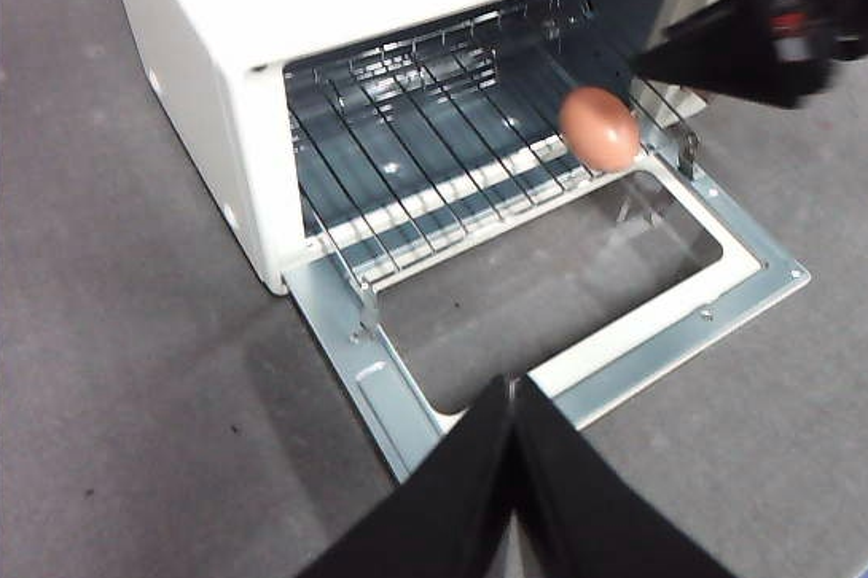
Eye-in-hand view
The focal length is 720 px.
Lateral offset direction of the egg located at x=599, y=128 relative to the TCP: left or right? Tell me briefly. -> right
In this picture, how far from the camera is the egg located at x=599, y=128? Tell me briefly. -> Roughly 18.0 inches from the viewpoint.
